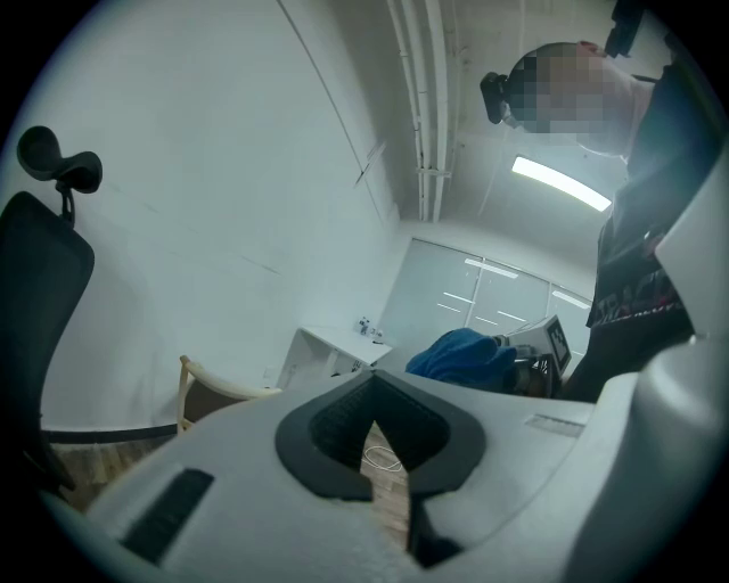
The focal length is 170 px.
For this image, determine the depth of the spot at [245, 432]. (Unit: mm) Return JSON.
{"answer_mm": 45}
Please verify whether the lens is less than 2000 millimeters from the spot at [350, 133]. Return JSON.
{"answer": true}
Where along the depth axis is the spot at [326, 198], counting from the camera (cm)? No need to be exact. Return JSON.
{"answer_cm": 111}
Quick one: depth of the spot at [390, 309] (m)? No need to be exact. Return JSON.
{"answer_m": 2.31}
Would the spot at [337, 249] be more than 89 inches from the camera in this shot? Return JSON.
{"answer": false}
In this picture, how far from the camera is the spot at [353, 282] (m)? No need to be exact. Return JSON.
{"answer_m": 1.82}
